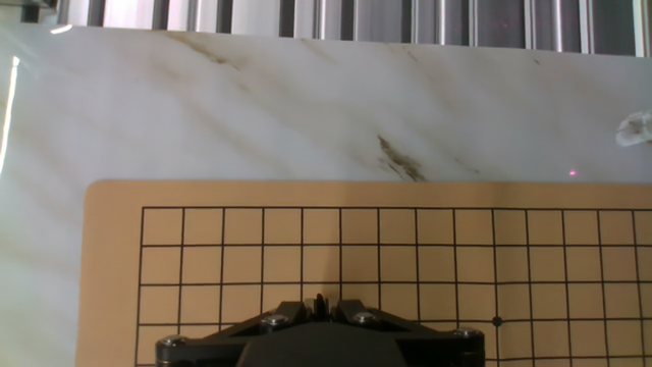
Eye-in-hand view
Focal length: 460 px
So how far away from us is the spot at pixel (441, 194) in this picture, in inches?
11.3 in, roughly.
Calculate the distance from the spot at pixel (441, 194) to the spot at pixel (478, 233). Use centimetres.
Best guess: 3.3 cm.
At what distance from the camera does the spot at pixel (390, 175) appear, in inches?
The camera is 11.3 in from the spot at pixel (390, 175).
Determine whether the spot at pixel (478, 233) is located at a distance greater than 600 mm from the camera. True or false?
false
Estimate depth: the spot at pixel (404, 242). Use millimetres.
It's roughly 282 mm from the lens.
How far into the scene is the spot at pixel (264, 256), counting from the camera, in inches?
It's about 10.8 in away.
